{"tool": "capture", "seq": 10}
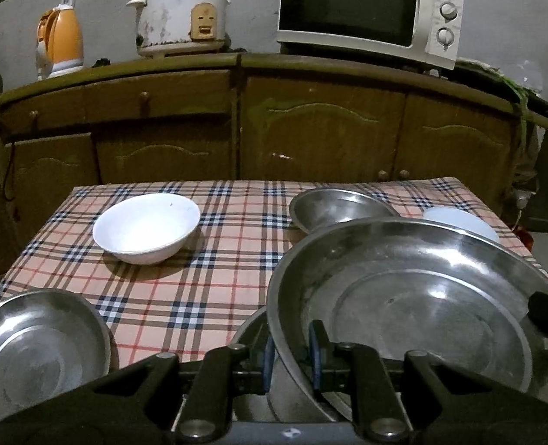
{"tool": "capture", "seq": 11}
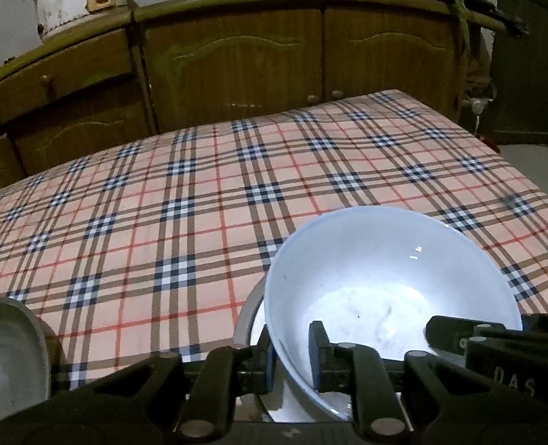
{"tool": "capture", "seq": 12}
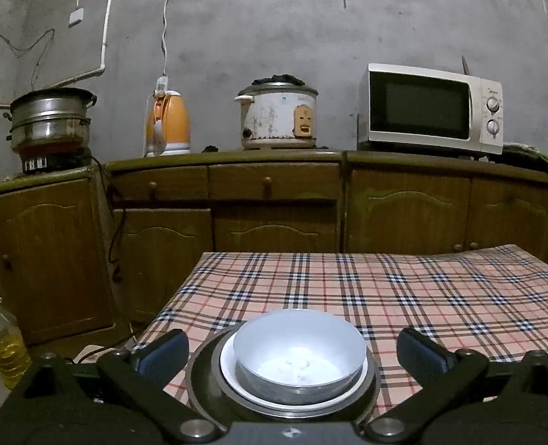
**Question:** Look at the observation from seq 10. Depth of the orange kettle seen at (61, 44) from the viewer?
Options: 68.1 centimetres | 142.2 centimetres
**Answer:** 68.1 centimetres

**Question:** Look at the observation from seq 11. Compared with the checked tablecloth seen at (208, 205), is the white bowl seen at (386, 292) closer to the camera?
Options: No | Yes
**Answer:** Yes

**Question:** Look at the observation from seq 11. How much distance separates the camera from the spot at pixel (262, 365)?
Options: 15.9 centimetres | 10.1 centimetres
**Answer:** 10.1 centimetres

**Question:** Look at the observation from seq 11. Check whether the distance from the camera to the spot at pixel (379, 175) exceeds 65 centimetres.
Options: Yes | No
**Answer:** No

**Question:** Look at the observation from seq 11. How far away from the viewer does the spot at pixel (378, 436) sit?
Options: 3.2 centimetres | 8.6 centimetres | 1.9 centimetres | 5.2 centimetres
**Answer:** 5.2 centimetres

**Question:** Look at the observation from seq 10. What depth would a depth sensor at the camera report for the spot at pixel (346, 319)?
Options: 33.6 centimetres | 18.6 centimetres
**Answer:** 18.6 centimetres

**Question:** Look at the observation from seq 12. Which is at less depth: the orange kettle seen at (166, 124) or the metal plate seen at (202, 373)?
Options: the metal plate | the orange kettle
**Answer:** the metal plate

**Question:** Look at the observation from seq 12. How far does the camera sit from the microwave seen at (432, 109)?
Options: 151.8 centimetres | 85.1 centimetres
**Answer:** 85.1 centimetres

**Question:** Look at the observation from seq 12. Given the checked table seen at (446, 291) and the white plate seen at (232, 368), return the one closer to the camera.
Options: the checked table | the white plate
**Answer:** the white plate

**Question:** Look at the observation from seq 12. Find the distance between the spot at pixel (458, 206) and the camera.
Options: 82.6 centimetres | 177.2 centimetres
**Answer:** 82.6 centimetres

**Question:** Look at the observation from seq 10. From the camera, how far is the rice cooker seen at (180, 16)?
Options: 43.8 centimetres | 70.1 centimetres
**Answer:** 70.1 centimetres

